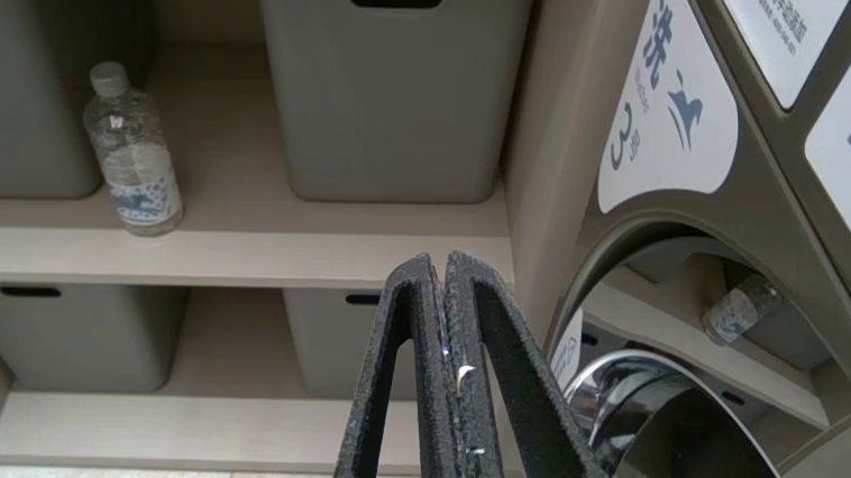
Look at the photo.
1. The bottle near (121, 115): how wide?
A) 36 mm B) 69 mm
B)
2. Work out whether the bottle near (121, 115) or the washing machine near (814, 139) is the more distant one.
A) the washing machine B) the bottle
B)
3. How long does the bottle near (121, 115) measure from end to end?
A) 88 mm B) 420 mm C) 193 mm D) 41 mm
C)
